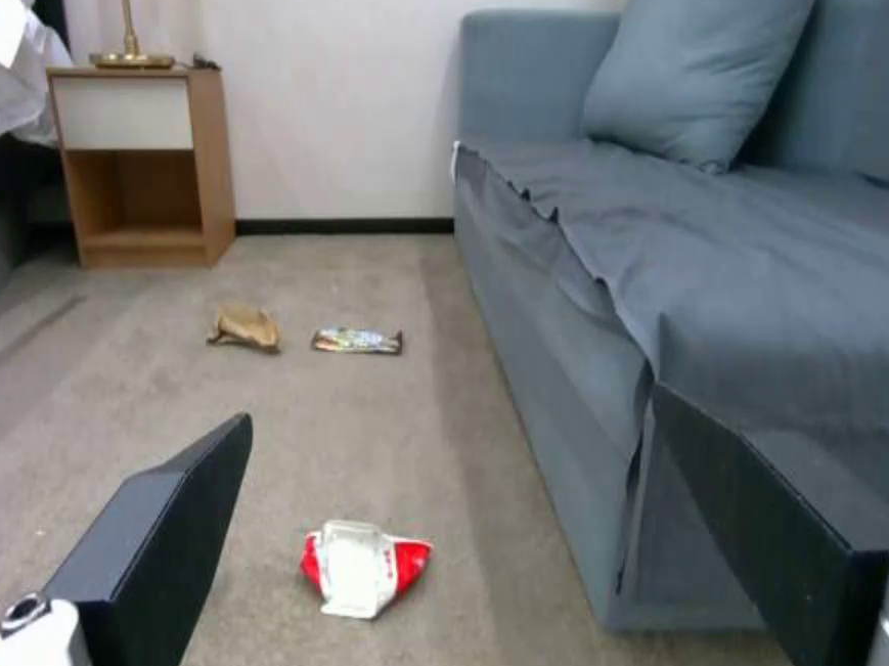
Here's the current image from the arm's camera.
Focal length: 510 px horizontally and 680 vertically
true length of the packet (mm): 139
camera range to the packet (mm): 607
